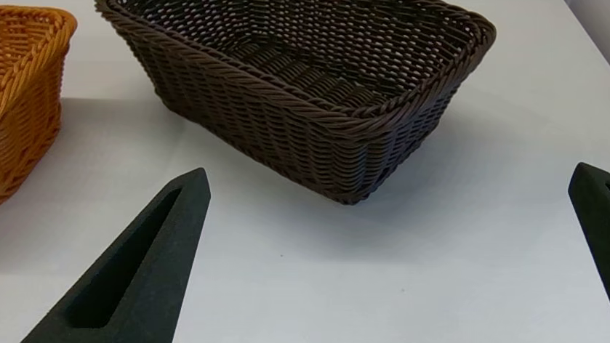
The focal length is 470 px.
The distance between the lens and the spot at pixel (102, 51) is 55 cm.
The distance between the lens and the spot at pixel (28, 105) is 38 cm.
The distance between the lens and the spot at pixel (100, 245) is 34 cm.
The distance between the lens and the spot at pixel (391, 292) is 30 cm.
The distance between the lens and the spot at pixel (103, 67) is 53 cm.
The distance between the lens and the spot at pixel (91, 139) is 43 cm.
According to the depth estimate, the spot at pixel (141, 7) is 44 cm from the camera.
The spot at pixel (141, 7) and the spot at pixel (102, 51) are 14 cm apart.
